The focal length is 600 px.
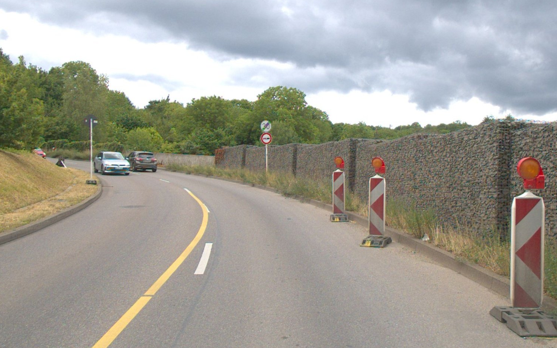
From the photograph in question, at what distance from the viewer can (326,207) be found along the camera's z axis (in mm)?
18154

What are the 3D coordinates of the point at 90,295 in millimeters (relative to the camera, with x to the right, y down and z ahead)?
(-2116, 1297, 6827)

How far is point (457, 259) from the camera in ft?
27.9

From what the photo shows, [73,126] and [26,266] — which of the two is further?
[73,126]

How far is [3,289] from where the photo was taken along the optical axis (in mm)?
7177

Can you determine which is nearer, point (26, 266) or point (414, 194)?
point (26, 266)

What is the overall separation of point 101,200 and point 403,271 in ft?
51.3

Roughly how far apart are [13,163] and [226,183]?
1308cm

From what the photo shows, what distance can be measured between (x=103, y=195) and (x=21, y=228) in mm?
13150

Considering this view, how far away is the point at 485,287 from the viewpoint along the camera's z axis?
24.4ft

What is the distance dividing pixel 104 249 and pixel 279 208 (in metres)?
8.61

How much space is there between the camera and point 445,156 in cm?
1202

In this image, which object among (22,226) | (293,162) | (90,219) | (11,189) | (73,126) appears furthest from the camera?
(73,126)

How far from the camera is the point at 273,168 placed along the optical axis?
32797 millimetres

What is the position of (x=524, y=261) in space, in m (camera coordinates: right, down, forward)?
(2.35, 0.79, 5.70)

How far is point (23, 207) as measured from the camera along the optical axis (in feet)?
54.9

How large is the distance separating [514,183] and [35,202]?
46.1ft

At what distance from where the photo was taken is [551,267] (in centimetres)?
611

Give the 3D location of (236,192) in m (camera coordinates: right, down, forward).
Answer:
(-1.80, 0.76, 25.97)

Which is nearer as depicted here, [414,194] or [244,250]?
[244,250]

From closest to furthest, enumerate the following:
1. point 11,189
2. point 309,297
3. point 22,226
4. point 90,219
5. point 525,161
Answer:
point 309,297 → point 525,161 → point 22,226 → point 90,219 → point 11,189

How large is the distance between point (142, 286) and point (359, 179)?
12678 mm

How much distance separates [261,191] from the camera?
88.9 feet
